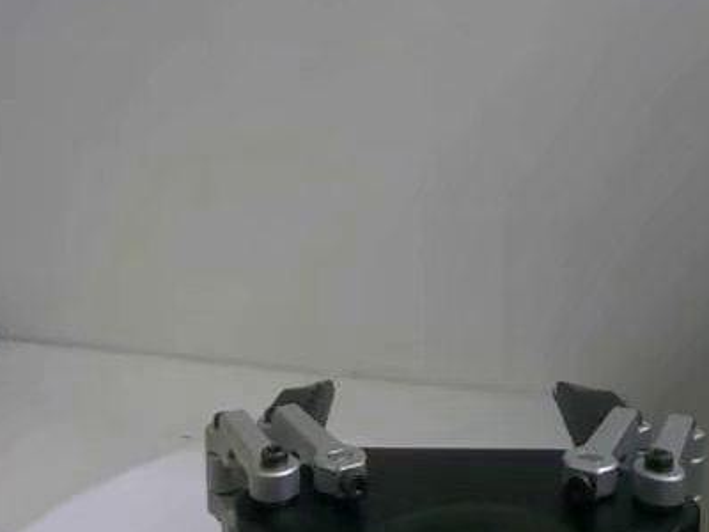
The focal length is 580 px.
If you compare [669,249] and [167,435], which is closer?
[167,435]

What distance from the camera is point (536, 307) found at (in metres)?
0.580

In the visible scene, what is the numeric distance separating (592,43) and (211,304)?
456 mm

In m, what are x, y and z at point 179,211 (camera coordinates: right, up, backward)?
(-0.172, 0.055, -0.603)

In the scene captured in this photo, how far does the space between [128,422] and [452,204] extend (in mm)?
346

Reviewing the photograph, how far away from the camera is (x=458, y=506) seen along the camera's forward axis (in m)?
0.138

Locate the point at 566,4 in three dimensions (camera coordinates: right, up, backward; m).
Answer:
(0.197, 0.243, -0.514)

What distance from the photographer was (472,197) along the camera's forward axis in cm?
56.4

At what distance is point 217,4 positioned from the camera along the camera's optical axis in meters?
0.556

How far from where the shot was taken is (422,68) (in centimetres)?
54.3

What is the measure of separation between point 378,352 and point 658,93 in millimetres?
377

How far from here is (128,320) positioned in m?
0.634

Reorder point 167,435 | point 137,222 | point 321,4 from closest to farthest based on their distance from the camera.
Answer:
point 167,435 < point 321,4 < point 137,222

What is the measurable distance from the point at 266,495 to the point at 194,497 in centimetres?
26.6

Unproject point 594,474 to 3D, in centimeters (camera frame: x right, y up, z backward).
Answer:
(5.9, -5.1, -13.8)

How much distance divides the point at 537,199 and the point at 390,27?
0.709 ft

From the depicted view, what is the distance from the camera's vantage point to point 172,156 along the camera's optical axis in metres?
0.592

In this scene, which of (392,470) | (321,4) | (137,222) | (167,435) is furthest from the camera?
(137,222)

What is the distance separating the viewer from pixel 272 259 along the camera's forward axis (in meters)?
0.602

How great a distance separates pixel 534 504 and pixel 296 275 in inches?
18.80

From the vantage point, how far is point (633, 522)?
13.0 centimetres

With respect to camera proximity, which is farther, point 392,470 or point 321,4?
point 321,4
